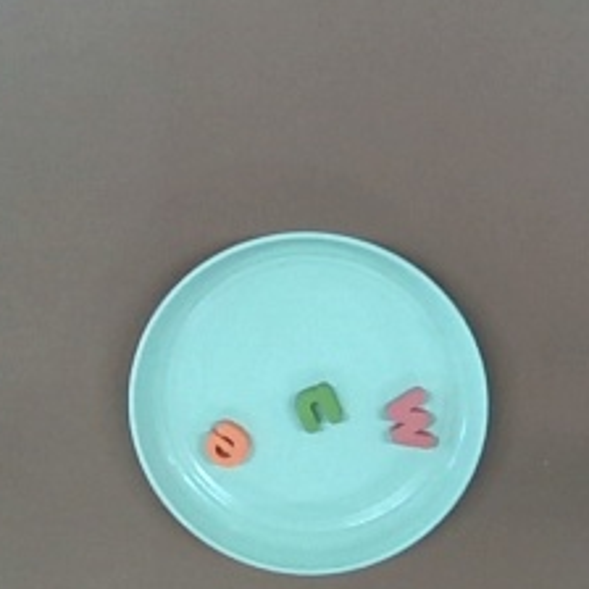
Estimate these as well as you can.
How wide does the blue plate measure? (Unit: cm) Say it as you would aloud.
Twenty centimetres
depth of the blue plate
(Unit: cm) Say it as you would aloud.
Fifty-seven centimetres
